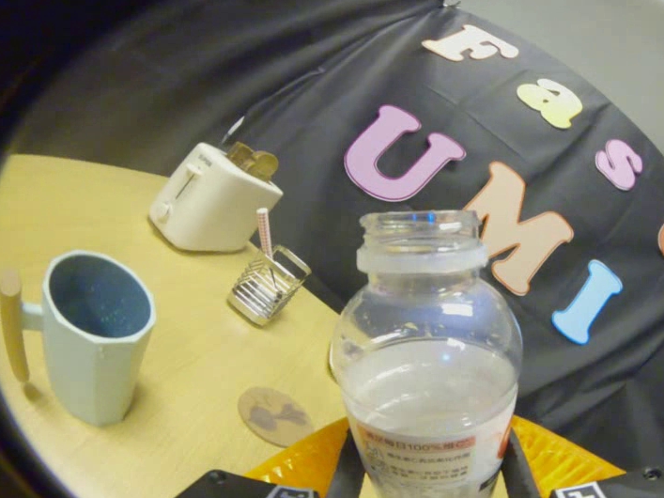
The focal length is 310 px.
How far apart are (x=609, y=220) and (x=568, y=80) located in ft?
2.373

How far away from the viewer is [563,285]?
68.7cm

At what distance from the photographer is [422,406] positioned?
0.074 m

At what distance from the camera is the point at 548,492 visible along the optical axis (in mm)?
44

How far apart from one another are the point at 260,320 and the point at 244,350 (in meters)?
0.070

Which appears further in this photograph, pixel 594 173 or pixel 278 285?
pixel 594 173

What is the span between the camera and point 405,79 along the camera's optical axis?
90.4cm

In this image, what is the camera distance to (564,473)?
0.167ft

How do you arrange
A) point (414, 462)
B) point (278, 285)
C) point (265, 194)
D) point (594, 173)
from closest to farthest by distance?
1. point (414, 462)
2. point (278, 285)
3. point (265, 194)
4. point (594, 173)

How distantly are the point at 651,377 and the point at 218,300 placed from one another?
1161 millimetres

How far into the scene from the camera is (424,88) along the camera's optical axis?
88.3 centimetres

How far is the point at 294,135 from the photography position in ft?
3.133

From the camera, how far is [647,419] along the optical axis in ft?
1.259

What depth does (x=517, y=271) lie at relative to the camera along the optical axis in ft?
2.377

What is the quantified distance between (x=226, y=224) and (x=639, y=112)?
1.842 metres

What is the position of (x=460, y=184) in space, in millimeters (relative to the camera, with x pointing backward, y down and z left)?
(-801, -218, -346)

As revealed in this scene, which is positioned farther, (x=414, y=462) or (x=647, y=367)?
(x=647, y=367)

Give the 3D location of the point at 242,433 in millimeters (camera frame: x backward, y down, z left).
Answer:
(-215, 169, 93)

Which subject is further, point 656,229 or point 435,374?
point 656,229

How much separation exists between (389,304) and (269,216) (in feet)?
2.890

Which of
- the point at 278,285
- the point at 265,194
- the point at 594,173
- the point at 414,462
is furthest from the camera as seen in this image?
the point at 594,173

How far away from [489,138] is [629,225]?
582 millimetres

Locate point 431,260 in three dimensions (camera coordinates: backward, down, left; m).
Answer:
(-0.083, 0.004, -0.028)
